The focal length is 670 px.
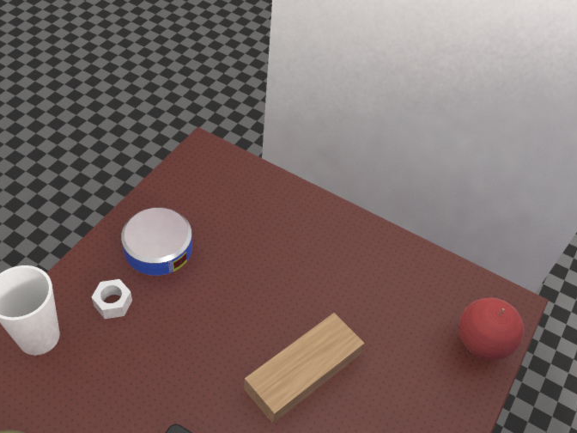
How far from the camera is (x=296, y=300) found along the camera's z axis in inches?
31.50

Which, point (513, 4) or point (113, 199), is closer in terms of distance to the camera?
point (513, 4)

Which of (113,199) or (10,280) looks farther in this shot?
(113,199)

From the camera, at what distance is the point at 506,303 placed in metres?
0.750

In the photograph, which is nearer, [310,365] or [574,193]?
[310,365]

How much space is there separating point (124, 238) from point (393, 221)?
57.4 centimetres

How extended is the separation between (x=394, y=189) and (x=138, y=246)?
0.526m

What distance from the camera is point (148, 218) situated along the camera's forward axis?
32.11 inches

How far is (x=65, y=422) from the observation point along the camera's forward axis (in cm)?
68.5

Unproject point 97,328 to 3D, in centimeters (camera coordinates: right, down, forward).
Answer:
(-21.9, 12.8, 75.5)

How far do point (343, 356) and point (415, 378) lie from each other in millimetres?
88

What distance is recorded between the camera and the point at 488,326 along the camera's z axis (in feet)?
2.393

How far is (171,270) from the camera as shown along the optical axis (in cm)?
80.1

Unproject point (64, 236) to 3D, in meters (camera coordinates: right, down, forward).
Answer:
(-0.550, 0.050, 1.619)

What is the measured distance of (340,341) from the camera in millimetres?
740

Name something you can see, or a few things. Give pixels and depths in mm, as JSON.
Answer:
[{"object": "nut", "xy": [109, 290], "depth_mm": 776}, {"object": "cup", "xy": [21, 300], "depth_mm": 719}, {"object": "block", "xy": [303, 367], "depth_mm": 717}, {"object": "can", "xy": [157, 241], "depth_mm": 795}]

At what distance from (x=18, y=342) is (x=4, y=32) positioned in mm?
1691

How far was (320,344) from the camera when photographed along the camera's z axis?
2.412 feet
